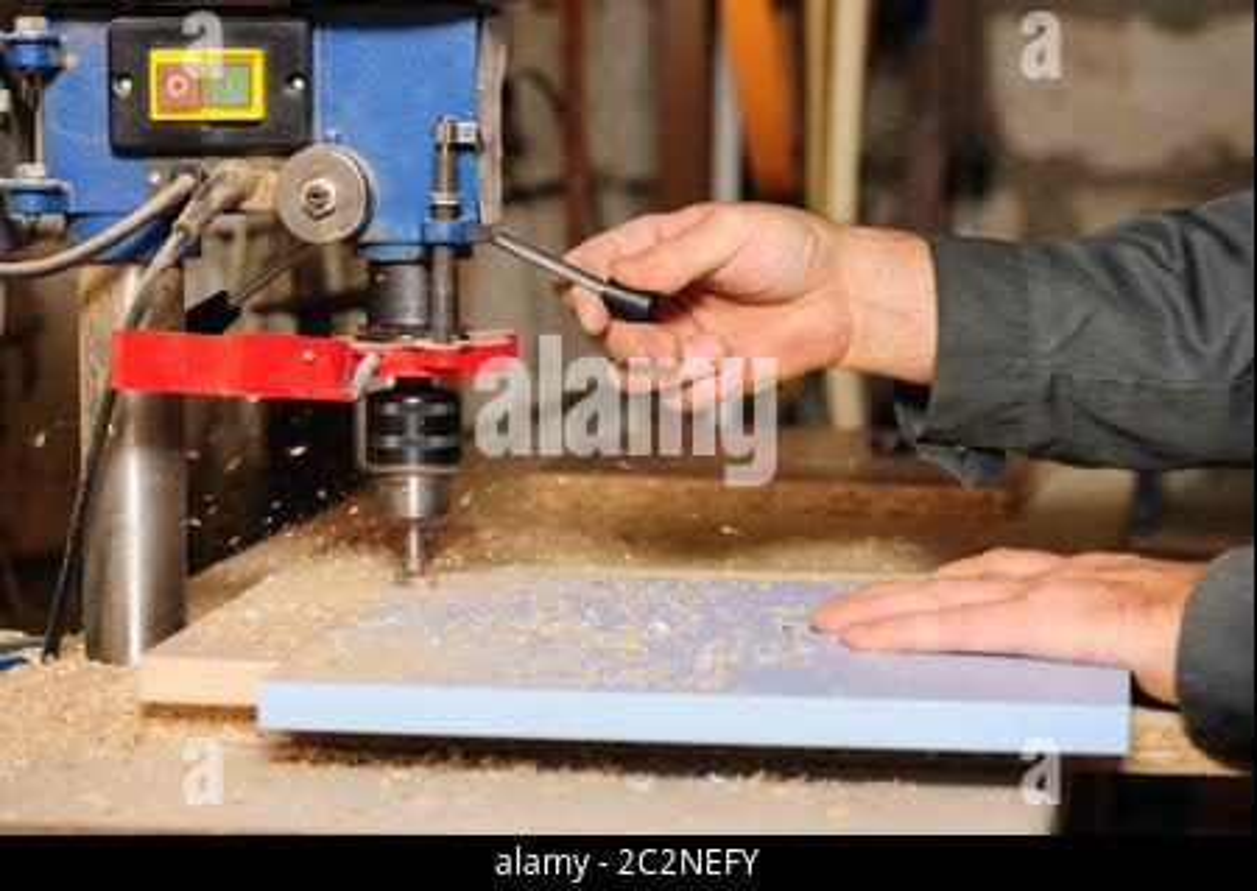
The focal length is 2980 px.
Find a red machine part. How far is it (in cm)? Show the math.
Location: (286, 364)
Edge pixels: (110, 370), (518, 353)
Apparent size = sqrt((518 - 110)**2 + (370 - 353)**2) = 408 px
True size ~ 19.8 cm
Distance = focal length * true size / apparent size = 2980 * 19.8 / 408 = 144.6 cm
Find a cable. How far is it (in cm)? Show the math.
Location: (166, 258)
Edge pixels: (43, 660), (227, 163)
Apparent size = sqrt((227 - 43)**2 + (660 - 163)**2) = 530 px
True size ~ 26.3 cm
Distance = focal length * true size / apparent size = 2980 * 26.3 / 530 = 147.9 cm
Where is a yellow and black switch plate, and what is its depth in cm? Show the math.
Location: (210, 87)
Edge pixels: (110, 90), (314, 85)
Apparent size = sqrt((314 - 110)**2 + (90 - 85)**2) = 204 px
True size ~ 10.2 cm
Distance = focal length * true size / apparent size = 2980 * 10.2 / 204 = 149.0 cm
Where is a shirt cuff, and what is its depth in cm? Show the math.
Location: (976, 361)
Edge pixels: (965, 481), (987, 241)
Apparent size = sqrt((987 - 965)**2 + (481 - 241)**2) = 241 px
True size ~ 12.5 cm
Distance = focal length * true size / apparent size = 2980 * 12.5 / 241 = 154.6 cm
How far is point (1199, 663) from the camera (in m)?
1.370
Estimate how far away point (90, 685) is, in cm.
153.1
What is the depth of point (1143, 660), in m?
1.415
